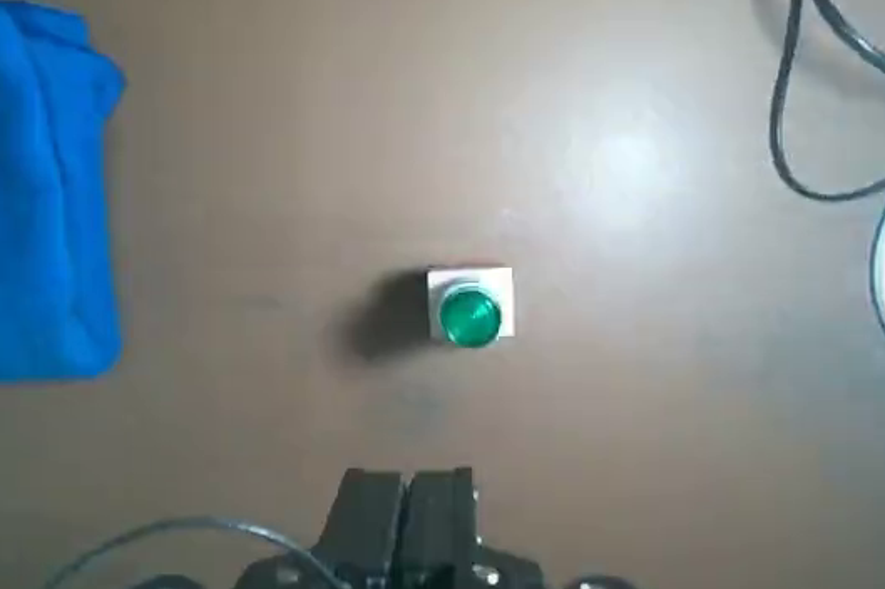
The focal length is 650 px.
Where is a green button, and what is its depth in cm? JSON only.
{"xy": [469, 313], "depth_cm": 25.0}
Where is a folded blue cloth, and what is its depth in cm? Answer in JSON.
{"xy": [0, 196], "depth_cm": 29.4}
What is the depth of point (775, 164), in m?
0.31
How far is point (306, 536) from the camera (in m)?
0.35
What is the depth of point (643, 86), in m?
0.31
